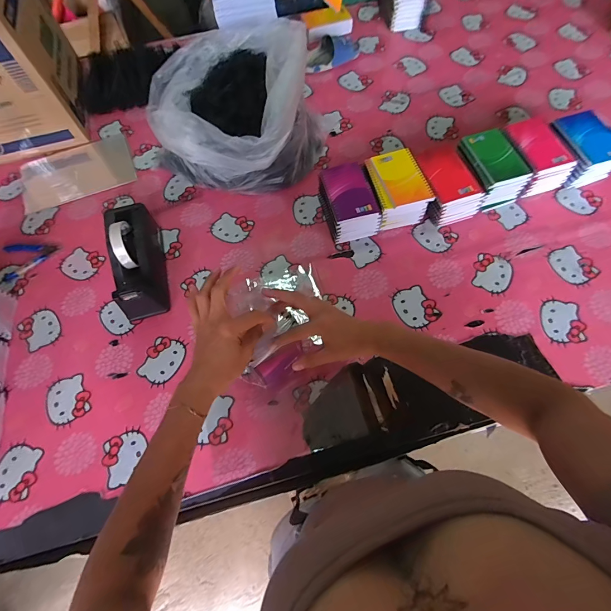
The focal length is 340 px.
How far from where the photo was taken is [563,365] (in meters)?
0.607

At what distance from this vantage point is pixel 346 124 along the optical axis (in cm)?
83.8

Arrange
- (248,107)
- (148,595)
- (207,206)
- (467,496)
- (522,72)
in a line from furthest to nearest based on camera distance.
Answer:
1. (522,72)
2. (207,206)
3. (248,107)
4. (148,595)
5. (467,496)

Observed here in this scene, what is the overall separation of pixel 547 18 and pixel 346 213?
986 mm

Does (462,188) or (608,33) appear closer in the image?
(462,188)

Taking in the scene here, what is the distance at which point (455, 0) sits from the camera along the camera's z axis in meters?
1.048

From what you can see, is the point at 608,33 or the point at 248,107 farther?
the point at 608,33

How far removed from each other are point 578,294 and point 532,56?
0.731m

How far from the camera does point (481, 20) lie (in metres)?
0.996

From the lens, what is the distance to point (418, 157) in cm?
70.6

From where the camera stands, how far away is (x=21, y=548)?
0.515 m

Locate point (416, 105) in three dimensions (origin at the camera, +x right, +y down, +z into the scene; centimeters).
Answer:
(28.3, -51.3, 86.3)

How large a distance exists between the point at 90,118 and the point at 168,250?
513 mm

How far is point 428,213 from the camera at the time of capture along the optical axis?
0.714m

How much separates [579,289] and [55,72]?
3.965 ft

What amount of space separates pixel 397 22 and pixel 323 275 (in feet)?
2.766

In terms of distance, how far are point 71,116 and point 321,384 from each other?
84.8 centimetres

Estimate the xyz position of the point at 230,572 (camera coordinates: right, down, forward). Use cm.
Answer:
(-26.5, 93.8, 122.4)

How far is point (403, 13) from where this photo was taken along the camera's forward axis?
939 millimetres

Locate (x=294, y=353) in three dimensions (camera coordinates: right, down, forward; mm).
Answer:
(-19, 82, 588)

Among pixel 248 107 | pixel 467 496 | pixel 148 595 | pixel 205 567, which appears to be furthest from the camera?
pixel 205 567

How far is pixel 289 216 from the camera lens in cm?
73.2

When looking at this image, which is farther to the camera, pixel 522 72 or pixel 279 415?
pixel 522 72
